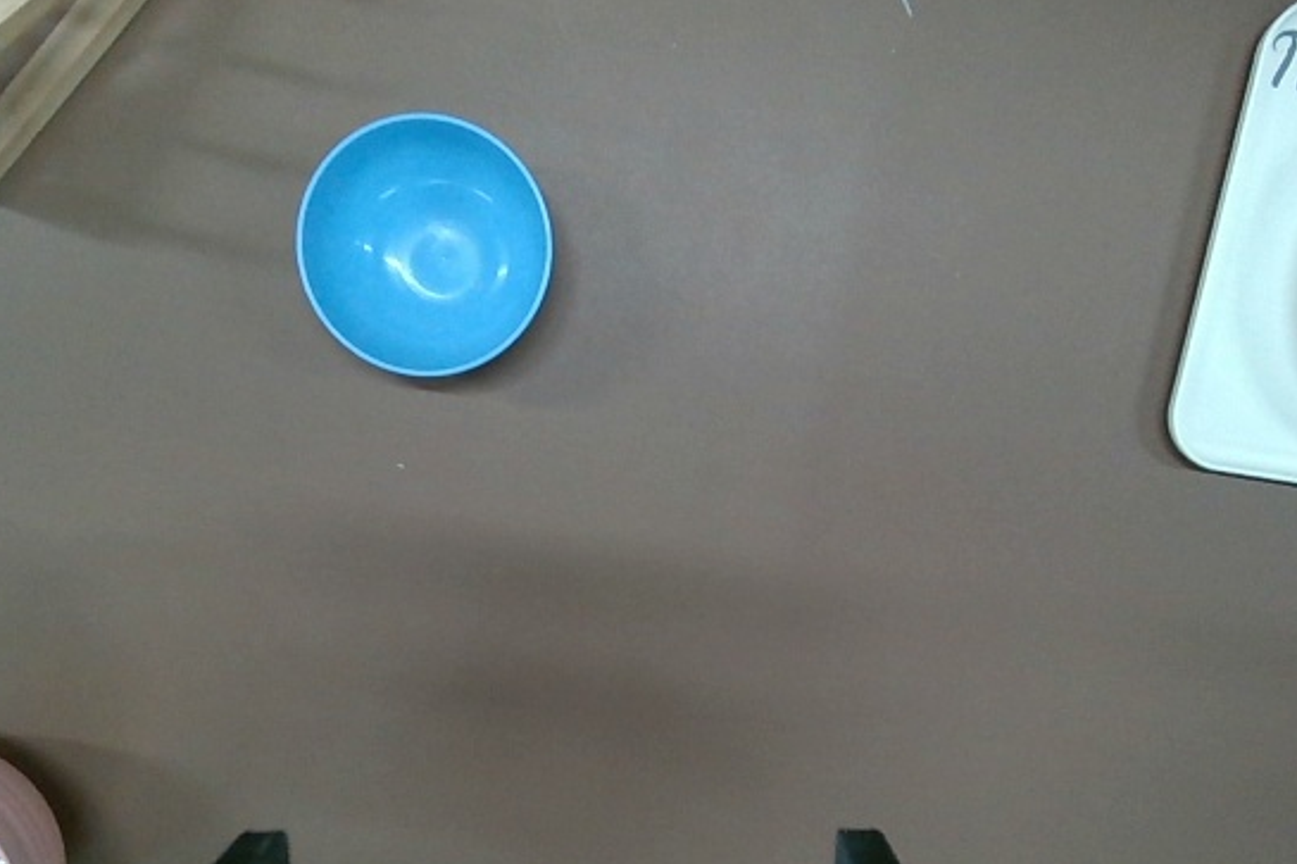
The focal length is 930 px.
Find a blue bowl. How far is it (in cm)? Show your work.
Pixel: (422, 241)
Opposite edges: (424, 115), (424, 374)
Span in the image = 374 - 115 = 259 px
Physical span ~ 13.5 cm
Depth = focal length * physical span / span in the image = 930 * 13.5 / 259 = 48.5 cm
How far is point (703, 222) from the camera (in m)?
0.527
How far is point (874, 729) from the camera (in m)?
0.570
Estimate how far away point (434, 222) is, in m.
0.513
